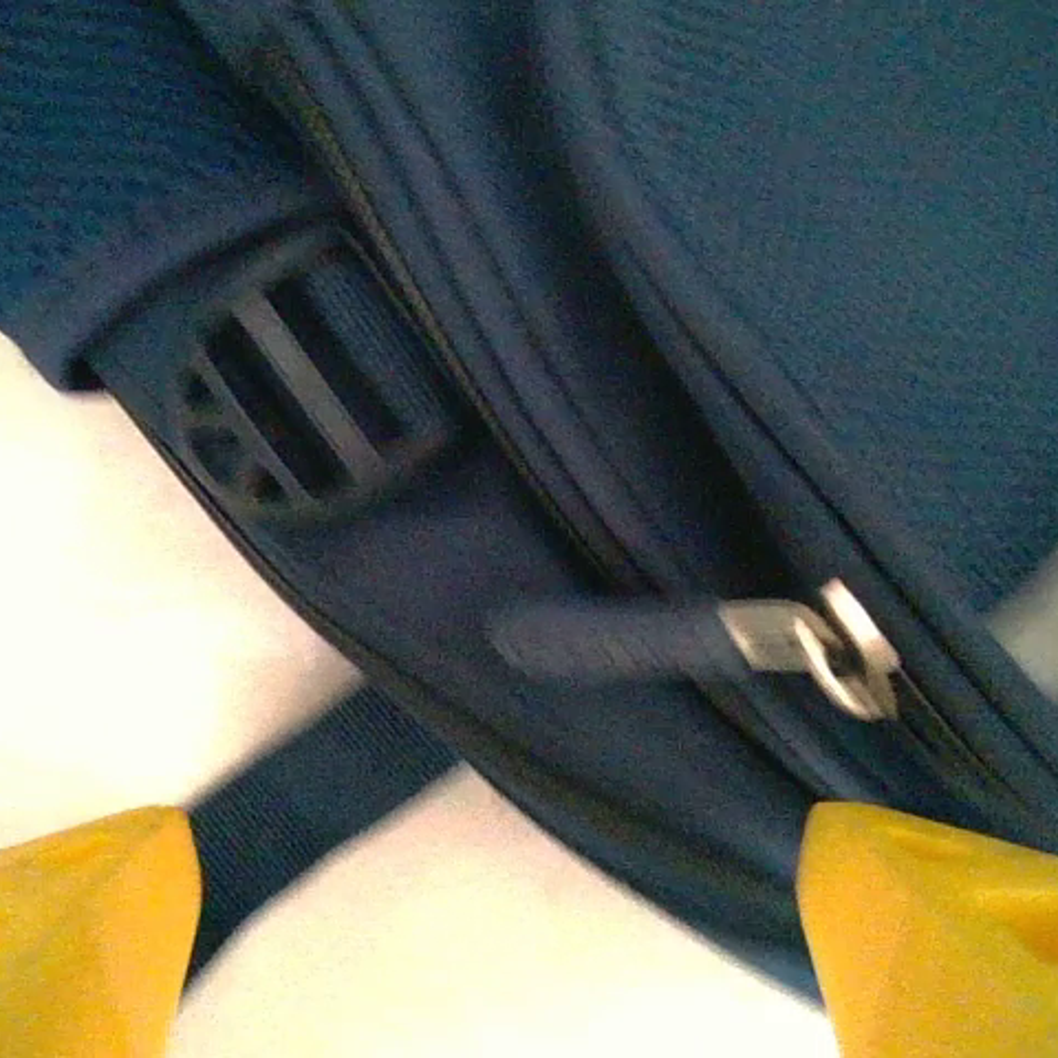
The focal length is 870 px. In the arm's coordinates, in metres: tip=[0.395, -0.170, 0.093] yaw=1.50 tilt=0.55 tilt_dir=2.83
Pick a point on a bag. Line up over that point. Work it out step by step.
Bag: at (671, 545)
Going straight down, the gripper lands at: (468, 792)
Gap right in the picture ~ 0.021 m
Gap up in the picture ~ 0.034 m
Picture right, in the arm's axes = (cos(yaw), sin(yaw)) = (cos(1.50), sin(1.50)) = (0.071, 0.997)
Picture up, in the arm's axes = (-sin(yaw), cos(yaw)) = (-0.997, 0.071)
Move = gap right * picture right + gap up * picture up = 0.021 * (0.071, 0.997) + 0.034 * (-0.997, 0.071) = (-0.032, 0.023) m
Goal = tip + move = (0.395, -0.170) + (-0.032, 0.023) = (0.363, -0.147) m
Length of the move = sqrt((-0.032)**2 + 0.023**2) = 0.039 m
Lined up already (within 0.02 m)? 0.039 >= 0.02, so no
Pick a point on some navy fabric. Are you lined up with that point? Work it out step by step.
Navy fabric: at (329, 783)
Going straight down, the gripper lands at: (468, 792)
Gap right in the picture ~ -0.021 m
Gap up in the picture ~ -0.005 m
Picture right, in the arm's axes = (cos(yaw), sin(yaw)) = (cos(1.50), sin(1.50)) = (0.071, 0.997)
Picture up, in the arm's axes = (-sin(yaw), cos(yaw)) = (-0.997, 0.071)
Move = gap right * picture right + gap up * picture up = -0.021 * (0.071, 0.997) + (-0.005) * (-0.997, 0.071) = (0.003, -0.021) m
Goal = tip + move = (0.395, -0.170) + (0.003, -0.021) = (0.398, -0.191) m
Length of the move = sqrt(0.003**2 + (-0.021)**2) = 0.021 m
Lined up (within 0.02 m)? 0.021 >= 0.02, so no
